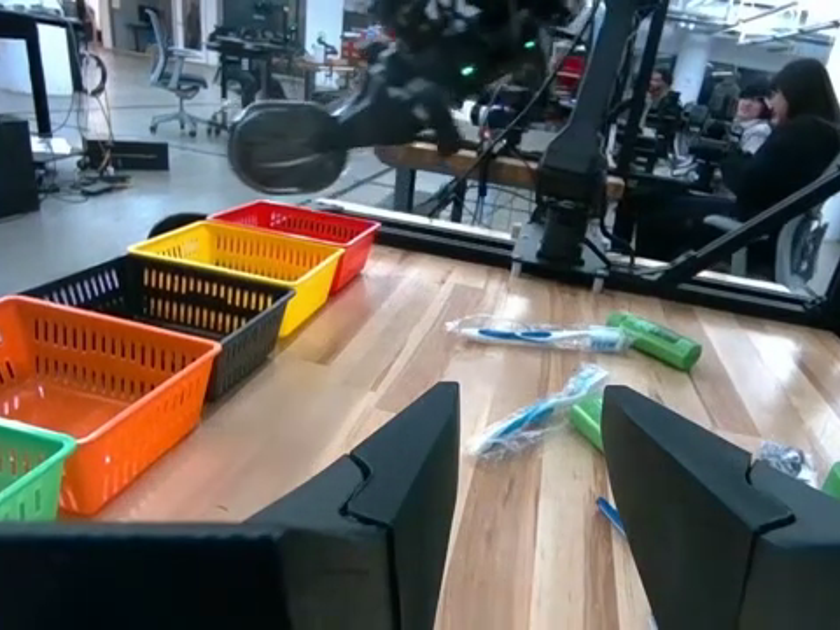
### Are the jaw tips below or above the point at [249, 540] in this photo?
above

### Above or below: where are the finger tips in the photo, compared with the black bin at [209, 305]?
below

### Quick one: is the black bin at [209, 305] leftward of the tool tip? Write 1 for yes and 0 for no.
1

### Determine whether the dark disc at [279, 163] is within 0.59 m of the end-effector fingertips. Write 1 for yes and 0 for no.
1

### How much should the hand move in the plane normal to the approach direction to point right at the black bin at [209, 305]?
left 0.238 m and down 0.092 m

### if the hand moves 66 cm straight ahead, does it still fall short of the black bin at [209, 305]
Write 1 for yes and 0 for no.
0

